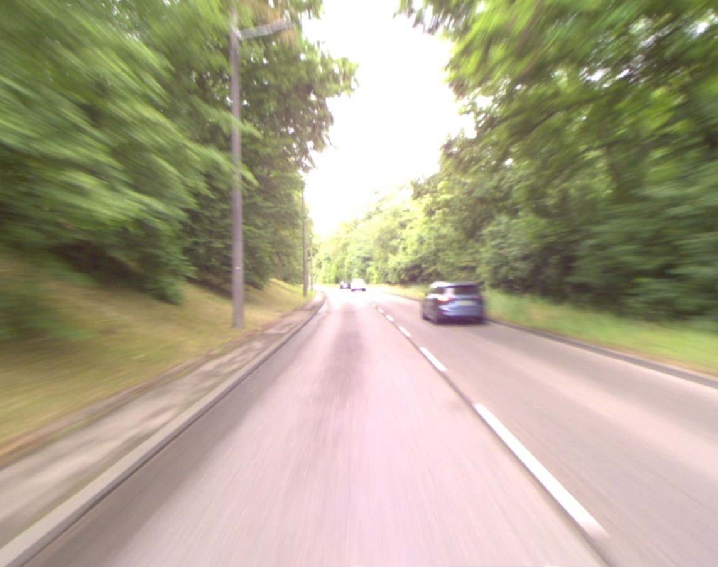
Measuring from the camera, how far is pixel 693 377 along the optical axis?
8.33 metres

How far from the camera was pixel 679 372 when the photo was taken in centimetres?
878

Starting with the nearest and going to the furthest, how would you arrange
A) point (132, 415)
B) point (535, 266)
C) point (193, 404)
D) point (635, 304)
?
point (132, 415) → point (193, 404) → point (635, 304) → point (535, 266)

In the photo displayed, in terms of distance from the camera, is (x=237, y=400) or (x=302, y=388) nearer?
(x=237, y=400)

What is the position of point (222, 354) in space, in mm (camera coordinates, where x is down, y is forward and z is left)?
(1531, 12383, 2974)

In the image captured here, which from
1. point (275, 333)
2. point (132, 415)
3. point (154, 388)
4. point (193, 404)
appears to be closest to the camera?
point (132, 415)

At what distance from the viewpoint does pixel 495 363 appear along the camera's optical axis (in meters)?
11.0

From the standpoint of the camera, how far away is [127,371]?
9.06 m

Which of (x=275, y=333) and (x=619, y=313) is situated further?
(x=275, y=333)

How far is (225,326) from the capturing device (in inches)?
671

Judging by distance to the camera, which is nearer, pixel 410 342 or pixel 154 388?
pixel 154 388

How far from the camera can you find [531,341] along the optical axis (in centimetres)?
1445

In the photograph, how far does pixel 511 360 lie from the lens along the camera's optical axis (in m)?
11.3

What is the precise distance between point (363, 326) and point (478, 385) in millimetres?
11334

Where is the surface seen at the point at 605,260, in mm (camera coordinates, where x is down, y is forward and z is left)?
(-533, 13493, -5805)

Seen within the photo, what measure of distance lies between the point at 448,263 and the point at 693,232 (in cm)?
2573

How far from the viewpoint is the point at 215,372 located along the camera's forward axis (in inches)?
400

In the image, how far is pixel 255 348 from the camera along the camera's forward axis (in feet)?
45.1

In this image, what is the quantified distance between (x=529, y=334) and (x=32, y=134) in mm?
12937

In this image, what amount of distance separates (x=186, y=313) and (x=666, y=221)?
12568mm

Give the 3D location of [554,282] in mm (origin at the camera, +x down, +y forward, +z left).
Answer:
(-25, 21973, -7534)

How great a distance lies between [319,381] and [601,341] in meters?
5.92

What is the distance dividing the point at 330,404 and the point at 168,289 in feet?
34.1
